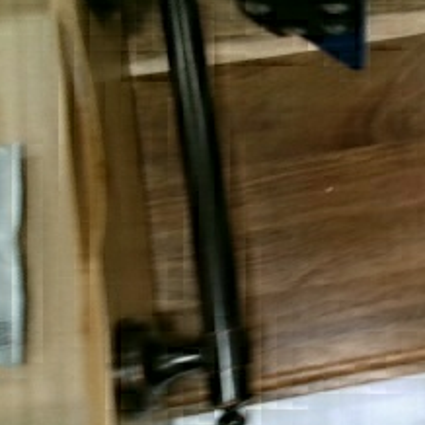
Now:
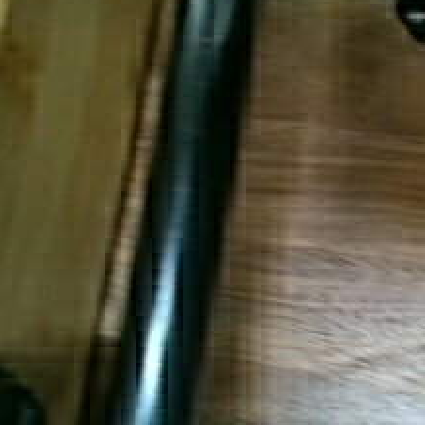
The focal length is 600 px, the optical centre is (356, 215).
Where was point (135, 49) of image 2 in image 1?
[135, 152]
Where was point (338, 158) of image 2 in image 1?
[261, 179]
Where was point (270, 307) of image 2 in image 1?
[250, 266]
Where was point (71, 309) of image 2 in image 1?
[149, 293]
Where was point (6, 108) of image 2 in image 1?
[109, 196]
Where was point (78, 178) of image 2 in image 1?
[135, 225]
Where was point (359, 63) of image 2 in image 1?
[256, 126]
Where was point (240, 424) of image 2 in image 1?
[253, 327]
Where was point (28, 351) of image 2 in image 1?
[143, 312]
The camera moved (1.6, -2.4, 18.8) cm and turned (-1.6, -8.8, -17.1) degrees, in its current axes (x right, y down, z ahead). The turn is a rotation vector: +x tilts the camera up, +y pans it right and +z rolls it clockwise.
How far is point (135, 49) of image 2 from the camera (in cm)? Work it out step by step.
Match in image 1: (135, 152)
Lens distortion: small
With the camera's turn undone = (135, 152) rotated by (1.6, 8.8, 17.1) degrees = (262, 91)
Shift in x = 262 - 135 = 127 px
Pixels from centre = 262 - 356 = -94 px
Depth = (focal length * move right - pixels from centre * move ahead) / shift = (600 * 1.6 - (-94) * 18.8) / 127 = (960 - (-1767.2)) / 127 = 2727.2 / 127 = 21.5 cm
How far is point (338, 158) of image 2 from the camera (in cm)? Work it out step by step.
Match in image 1: (261, 179)
Lens distortion: small
With the camera's turn undone = (261, 179) rotated by (1.6, 8.8, 17.1) degrees = (370, 150)
Shift in x = 370 - 338 = 32 px
Pixels from centre = 370 - 356 = 14 px
Depth = (focal length * move right - pixels from centre * move ahead) / shift = (600 * 1.6 - 14 * 18.8) / 32 = (960 - 263.2) / 32 = 696.8 / 32 = 21.8 cm
